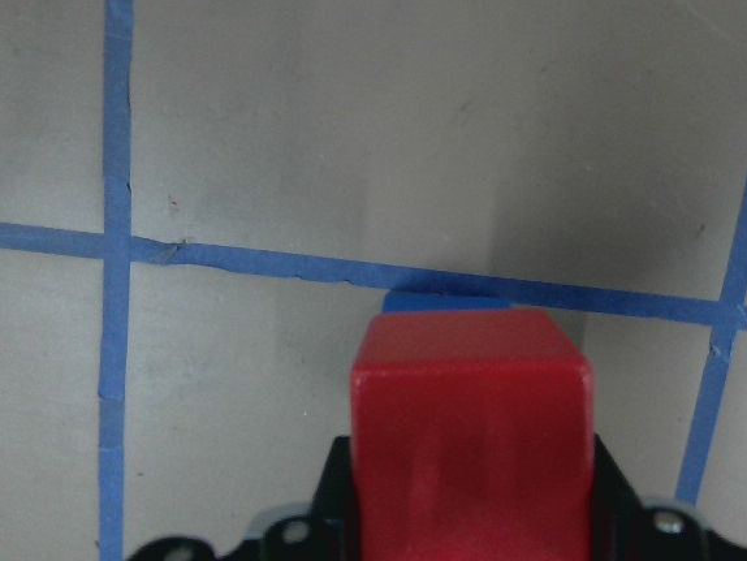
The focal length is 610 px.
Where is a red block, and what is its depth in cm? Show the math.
Location: (473, 401)
Opposite edges: (353, 435), (591, 435)
Apparent span = 591 − 353 = 238 px
Physical span ≈ 5.0 cm
Depth = focal length × physical span / apparent span = 610 × 5.0 / 238 = 12.8 cm
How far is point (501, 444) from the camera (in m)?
0.129
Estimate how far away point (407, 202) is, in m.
0.227
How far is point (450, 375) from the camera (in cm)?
13.0
